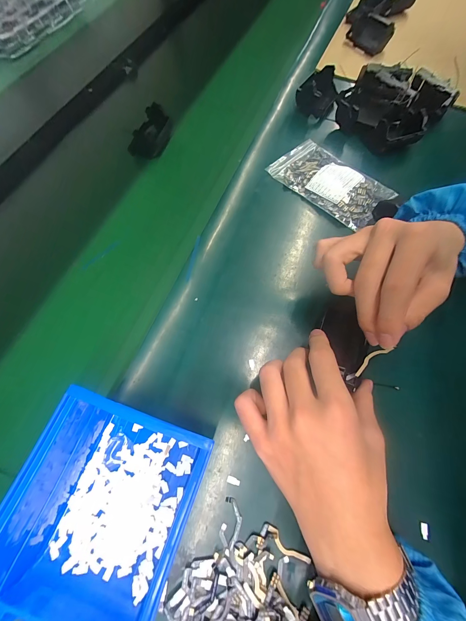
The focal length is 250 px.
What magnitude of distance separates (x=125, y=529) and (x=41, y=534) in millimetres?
64

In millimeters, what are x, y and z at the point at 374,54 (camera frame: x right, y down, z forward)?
(267, -483, 470)

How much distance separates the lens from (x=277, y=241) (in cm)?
31.5

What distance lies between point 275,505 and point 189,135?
49.6 centimetres

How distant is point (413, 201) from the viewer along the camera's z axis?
0.259m

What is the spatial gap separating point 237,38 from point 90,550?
1280 mm

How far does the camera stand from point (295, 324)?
26.7 centimetres

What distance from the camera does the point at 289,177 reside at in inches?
13.54

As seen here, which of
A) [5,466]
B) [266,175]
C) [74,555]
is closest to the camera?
[74,555]

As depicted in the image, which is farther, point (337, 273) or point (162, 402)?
point (162, 402)

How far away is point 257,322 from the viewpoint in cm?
27.3

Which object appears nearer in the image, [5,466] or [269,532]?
[269,532]

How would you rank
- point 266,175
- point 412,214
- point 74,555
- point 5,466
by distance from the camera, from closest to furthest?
point 74,555 < point 5,466 < point 412,214 < point 266,175

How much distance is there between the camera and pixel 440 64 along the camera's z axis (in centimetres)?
82.2

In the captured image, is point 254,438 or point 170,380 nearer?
point 254,438

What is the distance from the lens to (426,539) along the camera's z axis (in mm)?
201

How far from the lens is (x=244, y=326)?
0.271 meters

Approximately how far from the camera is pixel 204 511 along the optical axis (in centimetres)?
20.5

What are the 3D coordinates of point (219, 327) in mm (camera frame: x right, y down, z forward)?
(-14, 18, 269)

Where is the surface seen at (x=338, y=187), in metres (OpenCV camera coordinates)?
(0.137, -0.159, 0.323)

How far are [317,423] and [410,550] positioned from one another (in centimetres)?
12.1

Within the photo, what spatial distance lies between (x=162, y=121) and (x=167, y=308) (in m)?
0.305

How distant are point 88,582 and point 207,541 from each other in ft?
0.285
